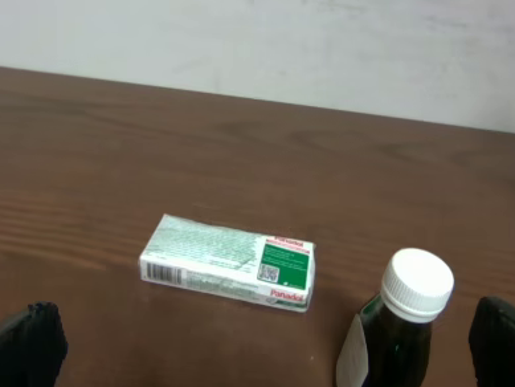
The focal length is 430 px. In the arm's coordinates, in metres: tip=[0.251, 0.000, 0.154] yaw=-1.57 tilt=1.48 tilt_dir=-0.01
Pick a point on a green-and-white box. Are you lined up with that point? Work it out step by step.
Green-and-white box: pixel (232, 263)
Spot straight below the gripper: below the picture
Gap right in the picture ~ 0.001 m
Gap up in the picture ~ 0.161 m
Picture right, in the arm's axes = (cos(yaw), sin(yaw)) = (cos(-1.57), sin(-1.57)) = (0.001, -1.000)
Picture up, in the arm's axes = (-sin(yaw), cos(yaw)) = (1.000, 0.001)
Move = gap right * picture right + gap up * picture up = 0.001 * (0.001, -1.000) + 0.161 * (1.000, 0.001) = (0.161, -0.001) m
New position = tip + move = (0.251, 0.000) + (0.161, -0.001) = (0.412, -0.001) m
Length of the move = sqrt(0.161**2 + (-0.001)**2) = 0.161 m
Lined up (within 0.02 m)? 0.161 >= 0.02, so no
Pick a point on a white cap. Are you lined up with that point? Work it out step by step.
White cap: pixel (417, 286)
Spot straight below the gripper: below the picture
Gap right in the picture ~ 0.081 m
Gap up in the picture ~ 0.074 m
Picture right, in the arm's axes = (cos(yaw), sin(yaw)) = (cos(-1.57), sin(-1.57)) = (0.001, -1.000)
Picture up, in the arm's axes = (-sin(yaw), cos(yaw)) = (1.000, 0.001)
Move = gap right * picture right + gap up * picture up = 0.081 * (0.001, -1.000) + 0.074 * (1.000, 0.001) = (0.074, -0.081) m
New position = tip + move = (0.251, 0.000) + (0.074, -0.081) = (0.325, -0.081) m
Length of the move = sqrt(0.074**2 + (-0.081)**2) = 0.110 m
Lined up (within 0.02 m)? 0.110 >= 0.02, so no
